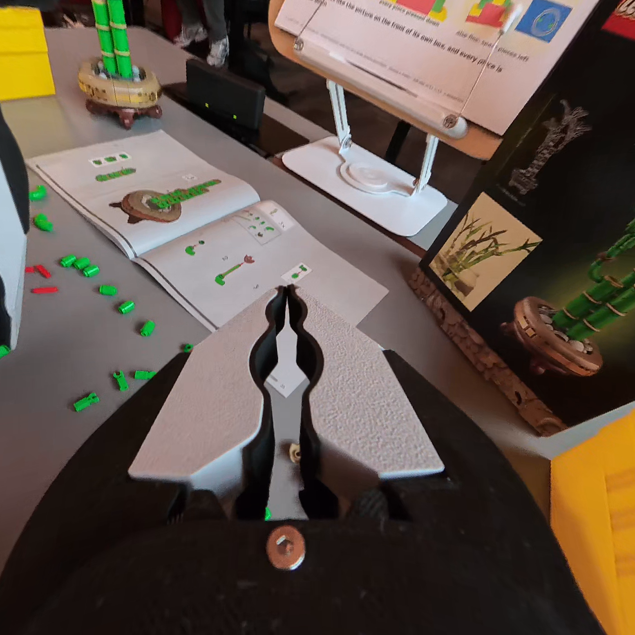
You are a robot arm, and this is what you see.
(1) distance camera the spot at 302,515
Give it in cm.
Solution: Roughly 20.8 cm from the viewpoint.
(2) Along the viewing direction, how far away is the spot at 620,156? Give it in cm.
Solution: I'd say 21.6 cm.
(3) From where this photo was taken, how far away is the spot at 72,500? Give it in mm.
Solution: Around 56 mm.
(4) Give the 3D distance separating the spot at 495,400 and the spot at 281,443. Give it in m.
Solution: I get 0.201 m.
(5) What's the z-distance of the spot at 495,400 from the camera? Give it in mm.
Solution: It's about 309 mm away.
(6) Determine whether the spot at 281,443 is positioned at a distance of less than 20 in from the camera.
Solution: Yes
